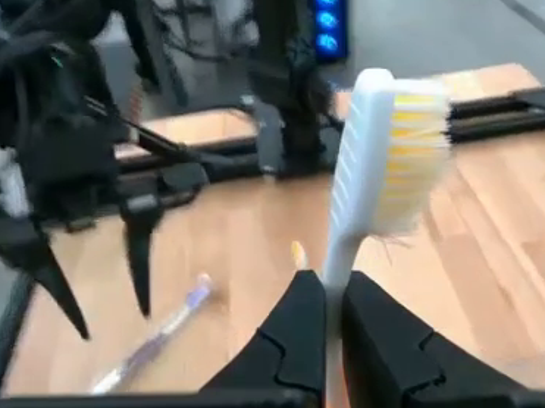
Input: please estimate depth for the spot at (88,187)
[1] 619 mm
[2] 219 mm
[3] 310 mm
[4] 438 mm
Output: 3
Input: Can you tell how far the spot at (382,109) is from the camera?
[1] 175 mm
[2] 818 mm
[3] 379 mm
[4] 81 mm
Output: 4
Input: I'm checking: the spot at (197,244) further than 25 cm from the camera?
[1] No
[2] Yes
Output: 2
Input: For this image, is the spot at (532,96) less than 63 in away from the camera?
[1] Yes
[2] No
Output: 1
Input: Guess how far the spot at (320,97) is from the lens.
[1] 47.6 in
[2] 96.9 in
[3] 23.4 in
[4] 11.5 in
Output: 3
